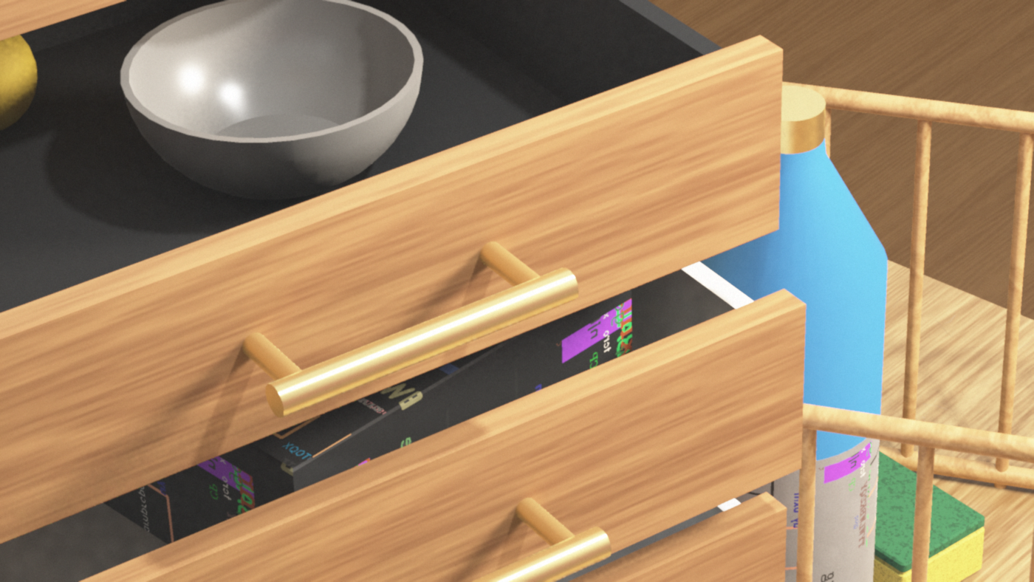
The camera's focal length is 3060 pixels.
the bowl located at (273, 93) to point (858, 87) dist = 9.0 feet
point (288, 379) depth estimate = 3.0 feet
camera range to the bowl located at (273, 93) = 3.7 feet
